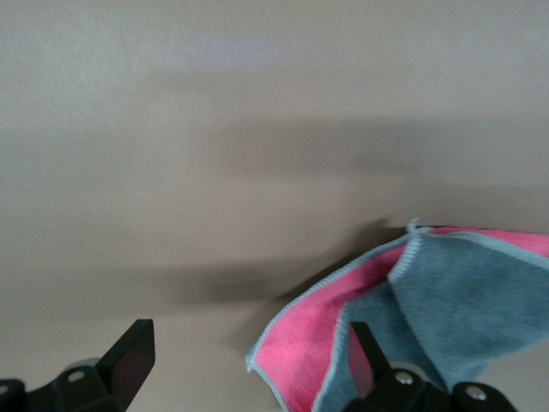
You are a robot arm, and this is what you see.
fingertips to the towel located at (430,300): 11 centimeters
